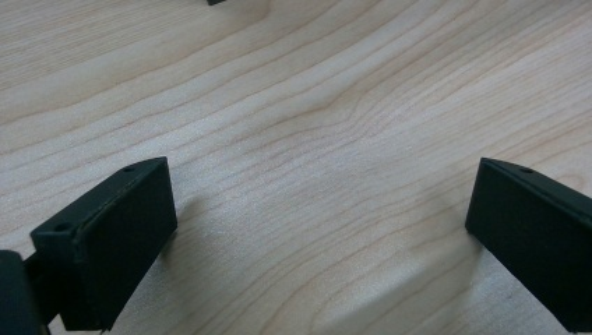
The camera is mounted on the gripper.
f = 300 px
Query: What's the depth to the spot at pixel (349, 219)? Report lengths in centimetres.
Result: 12.1 cm
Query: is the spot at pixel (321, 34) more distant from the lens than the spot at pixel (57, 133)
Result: yes
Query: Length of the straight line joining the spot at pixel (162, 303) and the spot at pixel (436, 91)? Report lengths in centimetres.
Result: 15.3 cm
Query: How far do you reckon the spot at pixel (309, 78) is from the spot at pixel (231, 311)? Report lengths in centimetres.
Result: 11.1 cm
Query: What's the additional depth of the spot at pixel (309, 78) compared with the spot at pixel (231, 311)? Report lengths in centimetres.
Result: 4.8 cm
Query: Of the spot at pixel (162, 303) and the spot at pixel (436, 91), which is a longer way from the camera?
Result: the spot at pixel (436, 91)
